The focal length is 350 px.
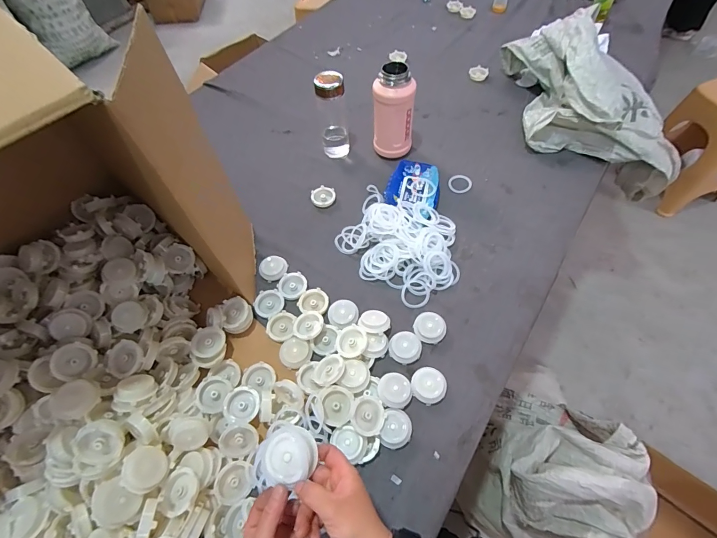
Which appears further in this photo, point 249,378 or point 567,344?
point 567,344

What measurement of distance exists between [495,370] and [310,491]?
403 mm

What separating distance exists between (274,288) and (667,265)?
1773mm

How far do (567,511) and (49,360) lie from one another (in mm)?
922

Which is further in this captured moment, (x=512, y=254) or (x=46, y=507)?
(x=512, y=254)

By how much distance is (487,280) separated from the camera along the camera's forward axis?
2.381 feet

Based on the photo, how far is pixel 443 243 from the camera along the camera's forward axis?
2.487ft

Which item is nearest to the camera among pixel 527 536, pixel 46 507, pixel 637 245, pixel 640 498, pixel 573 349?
pixel 46 507

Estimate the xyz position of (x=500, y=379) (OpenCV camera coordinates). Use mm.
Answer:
(247, 192, 612)

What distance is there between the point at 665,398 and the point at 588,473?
39.04 inches

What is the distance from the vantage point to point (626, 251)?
5.397ft

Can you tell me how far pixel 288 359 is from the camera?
633 mm

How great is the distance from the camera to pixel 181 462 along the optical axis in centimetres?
53.3

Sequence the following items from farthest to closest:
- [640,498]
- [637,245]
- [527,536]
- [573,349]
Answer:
[637,245]
[573,349]
[527,536]
[640,498]

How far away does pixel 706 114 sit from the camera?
58.15 inches

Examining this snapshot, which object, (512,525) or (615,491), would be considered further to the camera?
(512,525)

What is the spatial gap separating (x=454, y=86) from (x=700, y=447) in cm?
148.6

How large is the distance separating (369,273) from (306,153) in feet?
1.447

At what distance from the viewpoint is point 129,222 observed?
2.209 feet

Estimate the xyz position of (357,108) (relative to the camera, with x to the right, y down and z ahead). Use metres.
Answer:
(-0.002, -0.498, 1.088)

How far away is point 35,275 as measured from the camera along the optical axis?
24.80 inches

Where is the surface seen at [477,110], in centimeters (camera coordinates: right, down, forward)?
(35.1, -46.7, 103.5)

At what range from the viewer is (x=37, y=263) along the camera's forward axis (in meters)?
0.625
